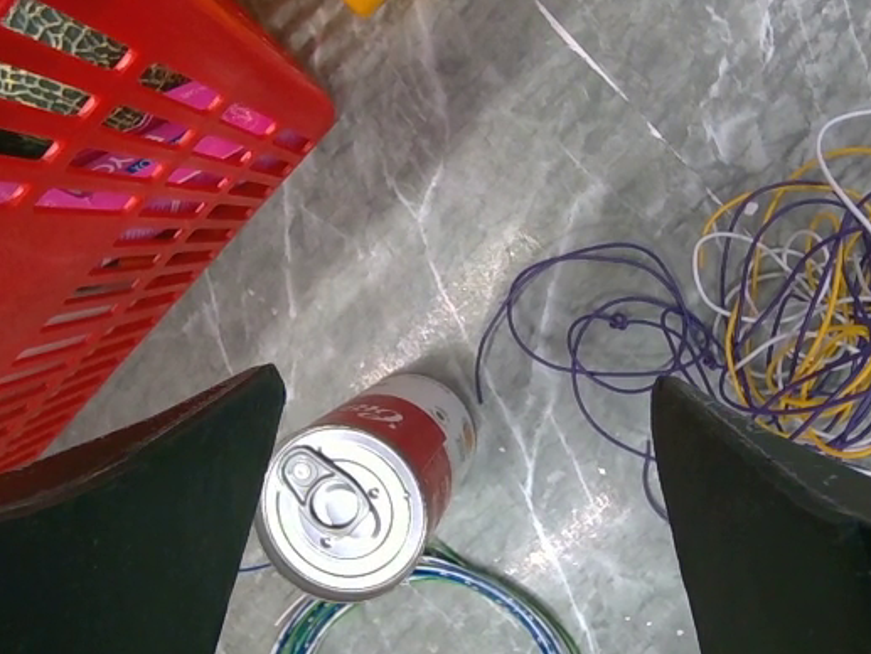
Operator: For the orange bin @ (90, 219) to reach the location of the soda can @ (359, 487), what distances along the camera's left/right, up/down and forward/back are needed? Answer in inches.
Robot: 3.1 right, 3.7 down and 1.3 forward
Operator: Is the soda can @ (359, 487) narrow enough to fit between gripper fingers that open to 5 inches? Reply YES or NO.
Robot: YES
